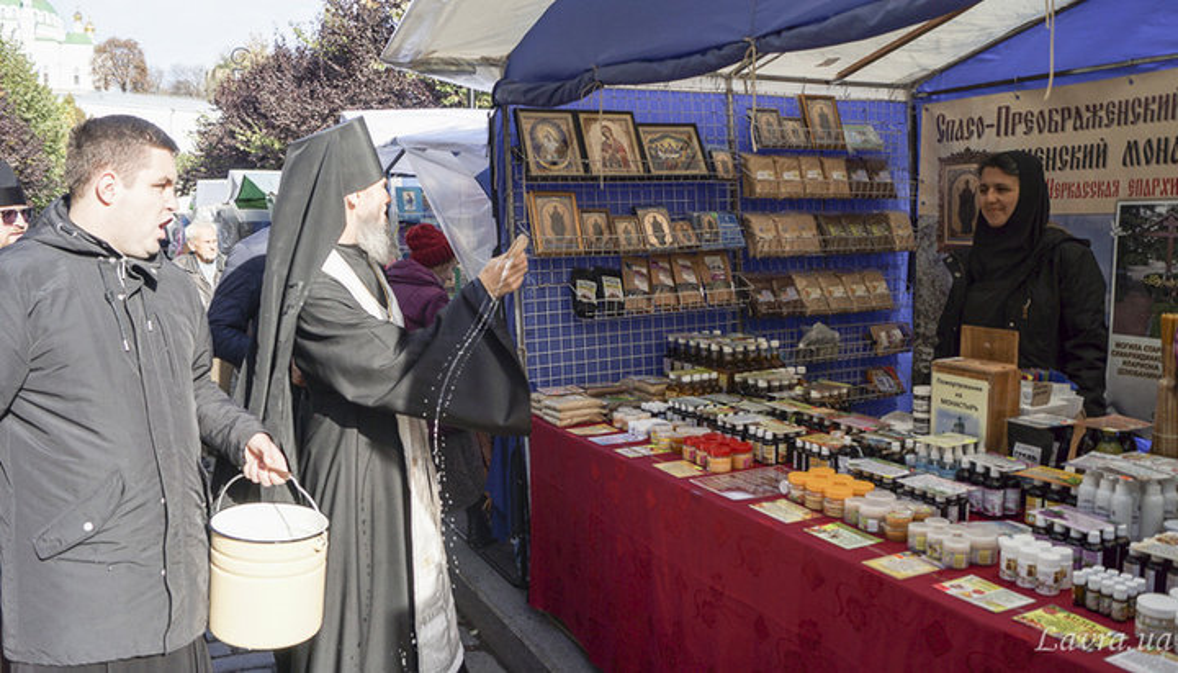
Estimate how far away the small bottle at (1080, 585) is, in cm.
203.5
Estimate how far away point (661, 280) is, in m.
5.055
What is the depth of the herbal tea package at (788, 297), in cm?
539.1
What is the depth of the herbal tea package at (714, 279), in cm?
521.5
